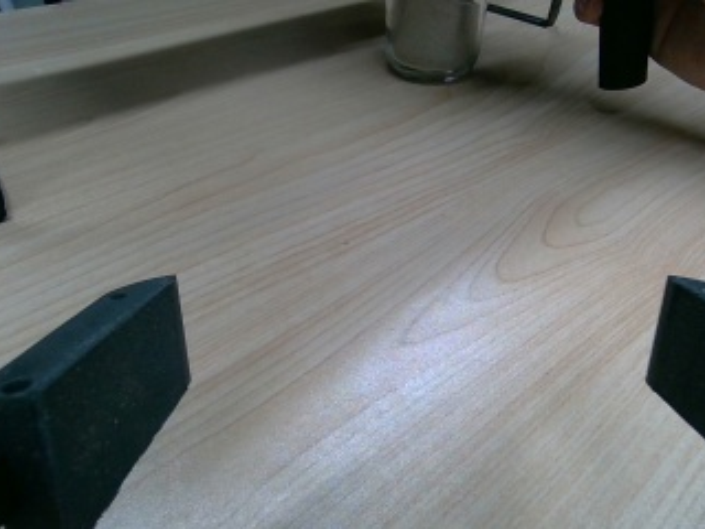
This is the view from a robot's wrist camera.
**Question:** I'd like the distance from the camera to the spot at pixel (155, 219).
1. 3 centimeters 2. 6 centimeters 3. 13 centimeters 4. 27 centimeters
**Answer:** 3

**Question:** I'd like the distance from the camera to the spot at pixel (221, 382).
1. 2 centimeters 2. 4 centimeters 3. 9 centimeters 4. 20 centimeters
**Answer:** 3

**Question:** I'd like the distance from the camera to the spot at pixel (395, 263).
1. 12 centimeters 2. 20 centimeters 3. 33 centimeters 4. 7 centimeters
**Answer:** 1

